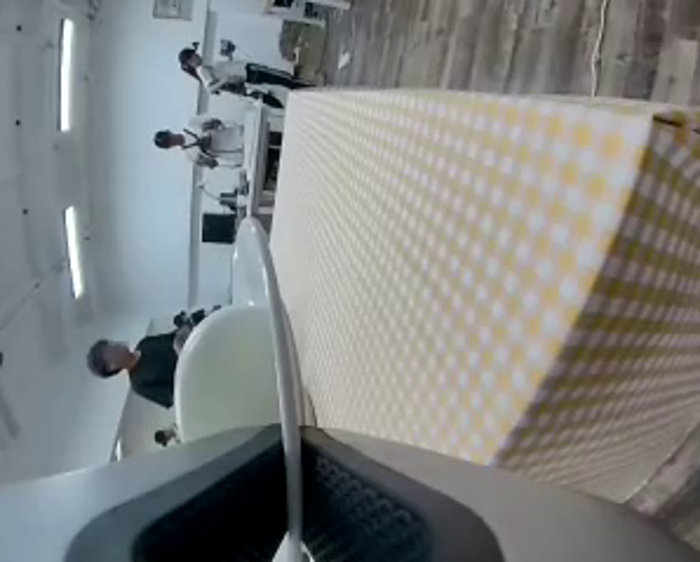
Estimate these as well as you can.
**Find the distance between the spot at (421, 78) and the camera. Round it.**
~1.7 metres.

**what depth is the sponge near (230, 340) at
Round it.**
Not in view.

